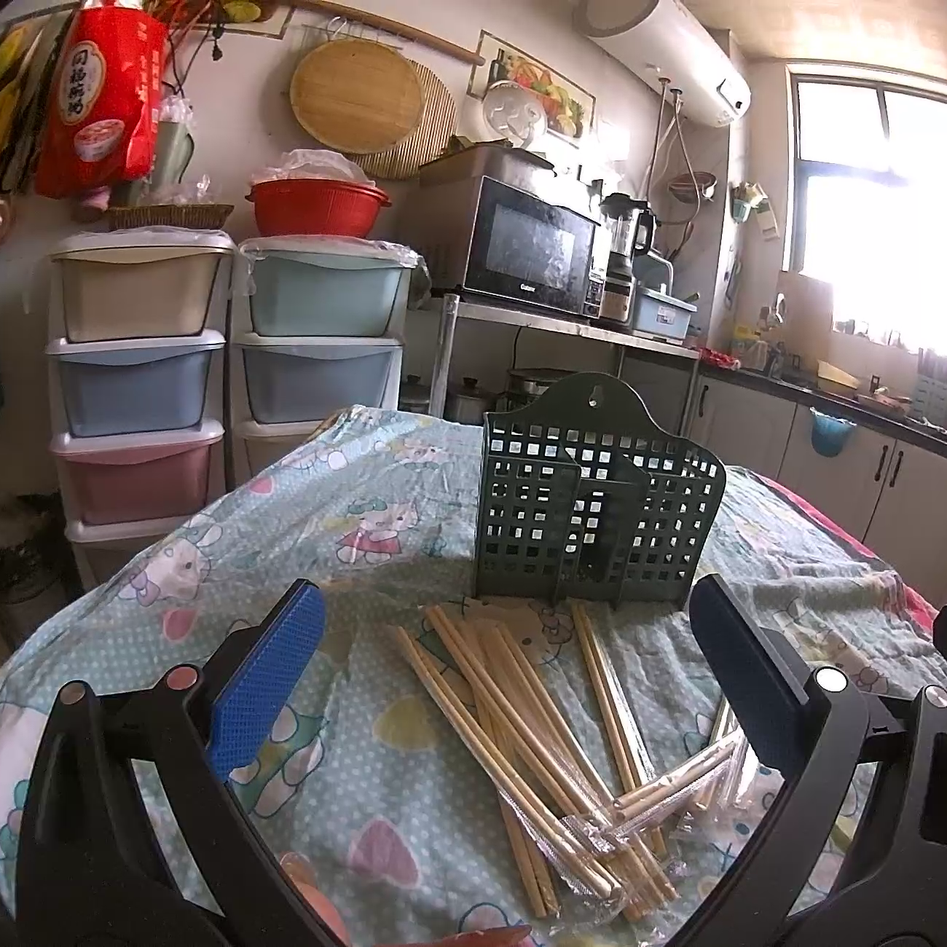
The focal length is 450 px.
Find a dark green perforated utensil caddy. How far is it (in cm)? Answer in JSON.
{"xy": [596, 504], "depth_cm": 30.4}
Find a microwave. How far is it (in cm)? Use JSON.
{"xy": [486, 238], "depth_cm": 84.4}
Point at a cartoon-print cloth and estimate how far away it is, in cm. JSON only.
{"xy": [361, 781], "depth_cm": 15.1}
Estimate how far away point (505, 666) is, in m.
0.239
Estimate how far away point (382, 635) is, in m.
0.249
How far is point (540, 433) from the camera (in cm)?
34.8
